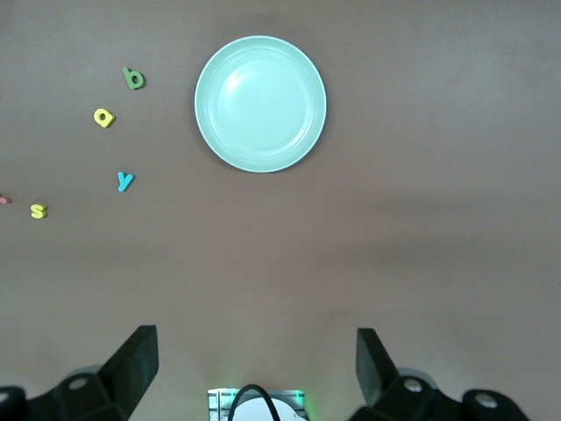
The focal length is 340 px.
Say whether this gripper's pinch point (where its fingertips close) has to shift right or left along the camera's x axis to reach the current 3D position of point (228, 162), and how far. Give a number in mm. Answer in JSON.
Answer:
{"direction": "left", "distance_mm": 75}

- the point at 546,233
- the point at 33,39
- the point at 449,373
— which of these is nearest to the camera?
the point at 33,39

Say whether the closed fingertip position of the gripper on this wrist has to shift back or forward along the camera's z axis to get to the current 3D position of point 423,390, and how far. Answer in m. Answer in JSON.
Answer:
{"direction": "back", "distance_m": 0.063}

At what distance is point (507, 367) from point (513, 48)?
0.599m

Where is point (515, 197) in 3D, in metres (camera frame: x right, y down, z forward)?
(0.404, -0.024, 0.582)

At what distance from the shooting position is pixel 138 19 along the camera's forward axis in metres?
0.496

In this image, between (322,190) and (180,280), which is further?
(180,280)

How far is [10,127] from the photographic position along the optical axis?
535 mm

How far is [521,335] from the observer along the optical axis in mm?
661

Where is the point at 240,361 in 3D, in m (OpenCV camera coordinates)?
(-0.083, 0.296, 0.666)

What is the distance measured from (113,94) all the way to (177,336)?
44.4 centimetres

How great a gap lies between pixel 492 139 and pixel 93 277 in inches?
28.77

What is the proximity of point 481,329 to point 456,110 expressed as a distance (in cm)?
42.2

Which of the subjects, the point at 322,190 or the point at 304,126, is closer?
the point at 304,126

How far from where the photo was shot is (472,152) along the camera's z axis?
0.559 metres

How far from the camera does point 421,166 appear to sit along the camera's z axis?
0.564 m

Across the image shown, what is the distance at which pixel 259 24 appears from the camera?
0.501m

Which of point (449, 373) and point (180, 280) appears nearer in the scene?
point (180, 280)

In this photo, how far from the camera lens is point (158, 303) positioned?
2.058 feet

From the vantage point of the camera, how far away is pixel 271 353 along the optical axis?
0.662 meters

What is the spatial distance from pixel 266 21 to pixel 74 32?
0.932ft

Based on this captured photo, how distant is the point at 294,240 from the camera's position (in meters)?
0.597

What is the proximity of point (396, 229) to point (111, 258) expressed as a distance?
50.7cm

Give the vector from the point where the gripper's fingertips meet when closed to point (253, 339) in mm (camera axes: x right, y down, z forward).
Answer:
(-45, 187, 489)

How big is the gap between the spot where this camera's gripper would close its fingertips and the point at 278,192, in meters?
0.419

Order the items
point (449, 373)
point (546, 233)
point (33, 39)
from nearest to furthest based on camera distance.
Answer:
point (33, 39), point (546, 233), point (449, 373)

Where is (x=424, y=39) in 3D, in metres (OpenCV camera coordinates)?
(0.216, -0.262, 0.510)
